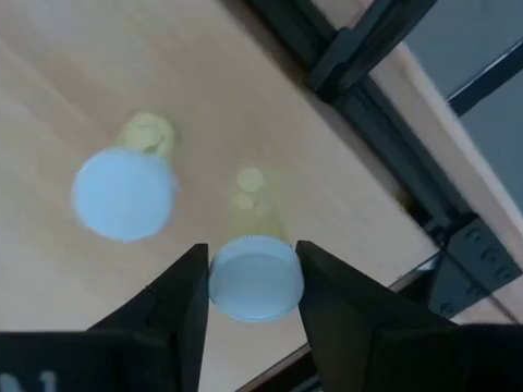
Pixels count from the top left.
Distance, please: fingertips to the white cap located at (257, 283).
About 0.016 m straight-line.

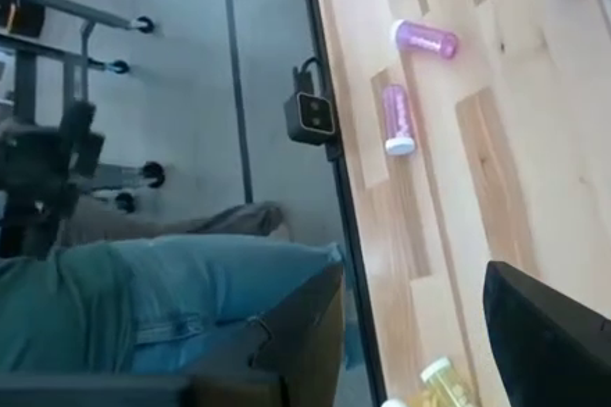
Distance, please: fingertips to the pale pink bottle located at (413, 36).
About 0.349 m straight-line.

